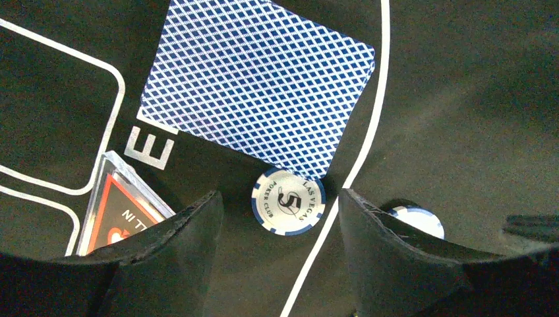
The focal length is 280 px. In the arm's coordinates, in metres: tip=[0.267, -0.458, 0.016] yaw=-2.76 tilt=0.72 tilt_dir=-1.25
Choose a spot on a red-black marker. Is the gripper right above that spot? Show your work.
Red-black marker: pixel (122, 211)
Spot straight below the gripper: (276, 191)
Error right in the picture ≈ -0.078 m
Error up in the picture ≈ -0.007 m
Picture right, in the arm's axes = (cos(yaw), sin(yaw)) = (cos(-2.76), sin(-2.76)) = (-0.928, -0.372)
Picture up, in the arm's axes = (-sin(yaw), cos(yaw)) = (0.372, -0.928)
Move = error right × picture right + error up × picture up = -0.078 × (-0.928, -0.372) + (-0.007) × (0.372, -0.928) = (0.070, 0.036) m
Goal = tip + move = (0.267, -0.458) + (0.070, 0.036) = (0.337, -0.422) m
Length of the move = √(0.070² + 0.036²) = 0.079 m
Lined up (within 0.02 m)? 0.079 ≥ 0.02, so no
